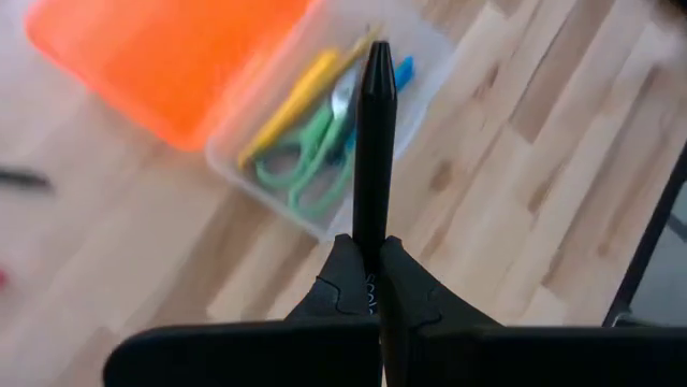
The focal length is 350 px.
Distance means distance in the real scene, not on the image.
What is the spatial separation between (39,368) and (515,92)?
0.491 m

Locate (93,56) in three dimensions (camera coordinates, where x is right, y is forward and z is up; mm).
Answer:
(-189, 257, 105)

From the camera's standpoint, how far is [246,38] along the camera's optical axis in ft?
0.993

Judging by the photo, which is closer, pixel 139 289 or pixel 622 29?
pixel 139 289

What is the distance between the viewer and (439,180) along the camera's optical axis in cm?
34.7

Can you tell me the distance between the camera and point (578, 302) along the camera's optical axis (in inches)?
14.91

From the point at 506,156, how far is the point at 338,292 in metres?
0.352

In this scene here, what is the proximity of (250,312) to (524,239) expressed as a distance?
0.935ft

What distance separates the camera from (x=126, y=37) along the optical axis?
0.272 meters

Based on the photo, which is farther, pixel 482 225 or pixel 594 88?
pixel 594 88

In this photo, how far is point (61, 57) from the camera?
0.237m

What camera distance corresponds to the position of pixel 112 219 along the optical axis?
26.9 cm

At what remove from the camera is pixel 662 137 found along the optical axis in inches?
17.08

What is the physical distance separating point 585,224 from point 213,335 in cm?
45.6

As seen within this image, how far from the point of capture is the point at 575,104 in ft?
1.318

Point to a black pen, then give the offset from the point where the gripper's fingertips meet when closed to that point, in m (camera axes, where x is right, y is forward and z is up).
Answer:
[374,151], offset (-0.003, -0.023, 0.030)

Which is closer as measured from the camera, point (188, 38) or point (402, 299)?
point (402, 299)

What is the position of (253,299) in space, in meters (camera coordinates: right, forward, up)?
(-0.077, 0.292, -0.086)
